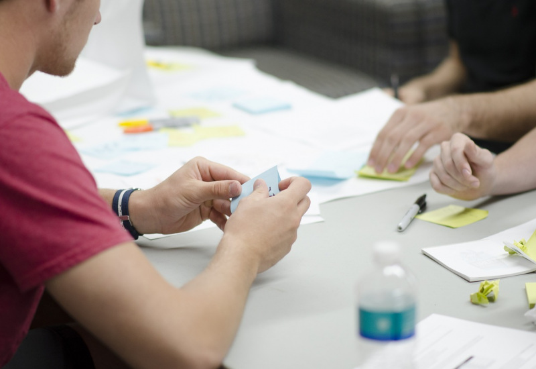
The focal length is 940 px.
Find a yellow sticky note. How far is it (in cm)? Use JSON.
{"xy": [453, 216], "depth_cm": 115.4}
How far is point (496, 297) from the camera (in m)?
0.980
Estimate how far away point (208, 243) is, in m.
1.117
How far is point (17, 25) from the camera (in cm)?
95.8
